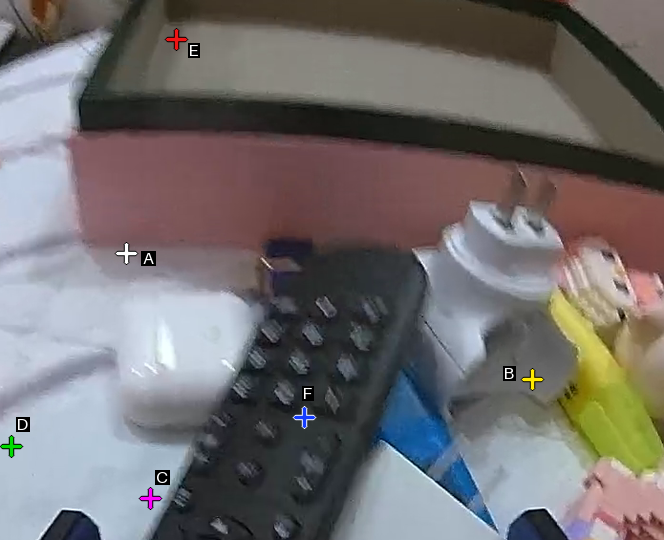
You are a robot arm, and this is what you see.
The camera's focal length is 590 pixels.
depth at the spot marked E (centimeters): 33.1
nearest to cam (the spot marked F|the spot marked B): spot marked F
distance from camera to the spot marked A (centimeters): 20.0
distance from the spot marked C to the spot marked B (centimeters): 12.3
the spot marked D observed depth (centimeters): 13.8
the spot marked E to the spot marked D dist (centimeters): 27.0
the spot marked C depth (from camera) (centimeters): 13.7
